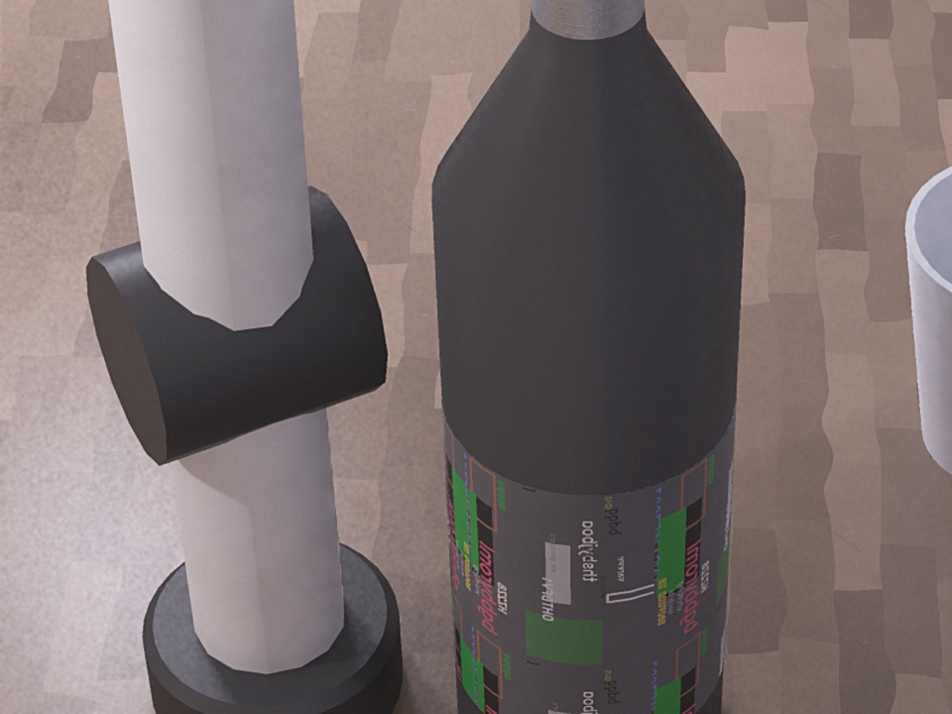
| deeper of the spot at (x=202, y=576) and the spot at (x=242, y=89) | the spot at (x=202, y=576) |
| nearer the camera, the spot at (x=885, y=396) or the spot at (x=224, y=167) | the spot at (x=224, y=167) |
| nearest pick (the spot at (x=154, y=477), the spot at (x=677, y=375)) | the spot at (x=677, y=375) |
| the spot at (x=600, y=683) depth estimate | 85.9 centimeters |
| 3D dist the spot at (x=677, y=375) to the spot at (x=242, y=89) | 14.5 centimeters |
